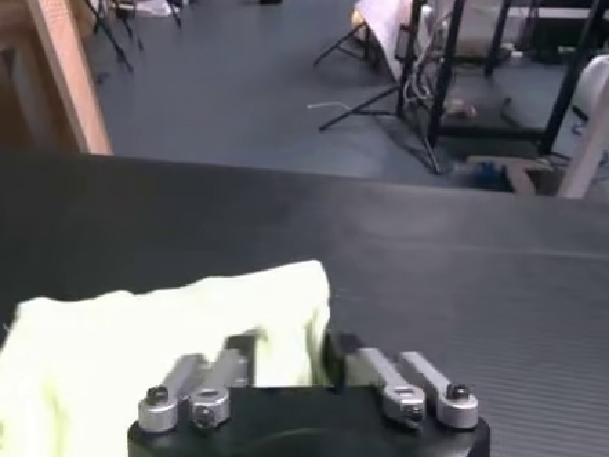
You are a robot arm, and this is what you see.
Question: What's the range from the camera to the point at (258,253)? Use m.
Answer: 0.279

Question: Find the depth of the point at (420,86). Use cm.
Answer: 197.5

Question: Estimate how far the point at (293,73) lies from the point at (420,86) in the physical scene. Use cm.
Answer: 114.4

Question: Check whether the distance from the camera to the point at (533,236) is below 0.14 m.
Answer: No.

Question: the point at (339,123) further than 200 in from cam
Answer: No.

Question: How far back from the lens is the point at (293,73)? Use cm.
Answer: 289.7

